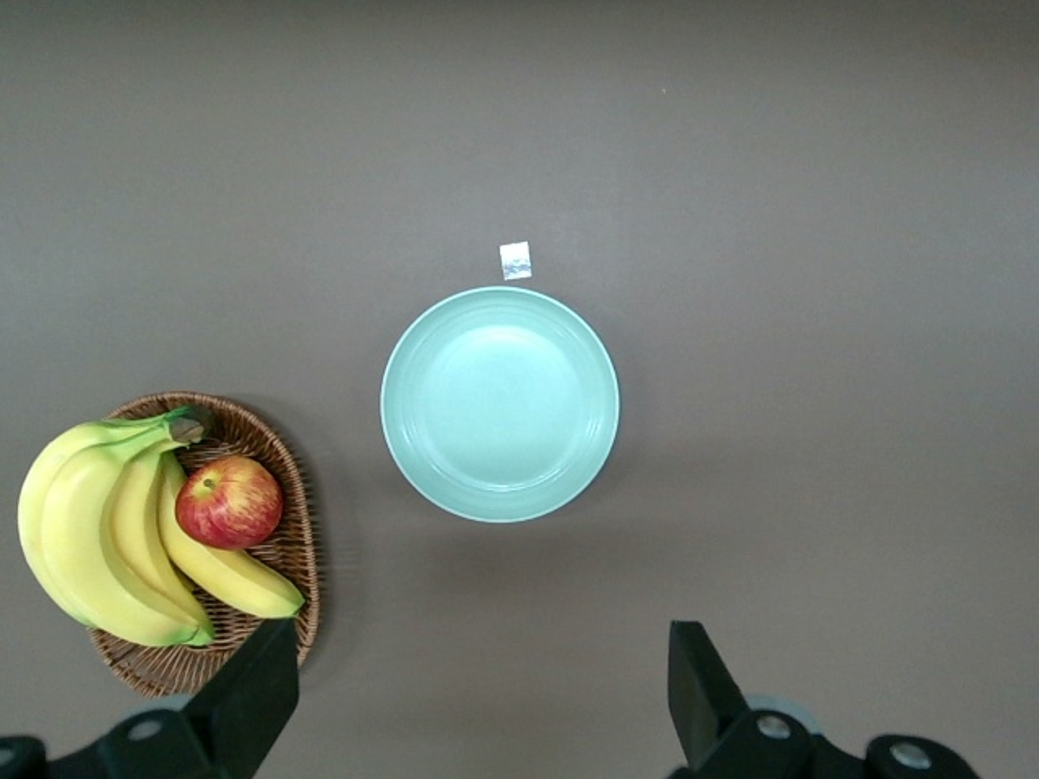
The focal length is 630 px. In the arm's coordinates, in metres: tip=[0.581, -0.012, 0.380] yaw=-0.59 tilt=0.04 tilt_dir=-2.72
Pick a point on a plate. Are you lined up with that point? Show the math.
Plate: pixel (499, 382)
Where the gripper would land: (521, 416)
Error right in the picture ≈ -0.018 m
Error up in the picture ≈ 0.030 m
Picture right, in the arm's axes = (cos(yaw), sin(yaw)) = (cos(-0.59), sin(-0.59)) = (0.831, -0.556)
Picture up, in the arm's axes = (-sin(yaw), cos(yaw)) = (0.556, 0.831)
Move = error right * picture right + error up * picture up = -0.018 * (0.831, -0.556) + 0.030 * (0.556, 0.831) = (0.002, 0.035) m
Goal = tip + move = (0.581, -0.012) + (0.002, 0.035) = (0.583, 0.023) m
Length of the move = sqrt(0.002^2 + 0.035^2) = 0.035 m
Lined up (within 0.02 m)? 0.035 >= 0.02, so no
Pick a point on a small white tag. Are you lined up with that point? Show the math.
Small white tag: pixel (513, 252)
Where the gripper would land: (521, 416)
Error right in the picture ≈ -0.004 m
Error up in the picture ≈ 0.141 m
Picture right, in the arm's axes = (cos(yaw), sin(yaw)) = (cos(-0.59), sin(-0.59)) = (0.831, -0.556)
Picture up, in the arm's axes = (-sin(yaw), cos(yaw)) = (0.556, 0.831)
Move = error right * picture right + error up * picture up = -0.004 * (0.831, -0.556) + 0.141 * (0.556, 0.831) = (0.075, 0.119) m
Goal = tip + move = (0.581, -0.012) + (0.075, 0.119) = (0.656, 0.107) m
Length of the move = sqrt(0.075^2 + 0.119^2) = 0.141 m
Lined up (within 0.02 m)? 0.141 >= 0.02, so no
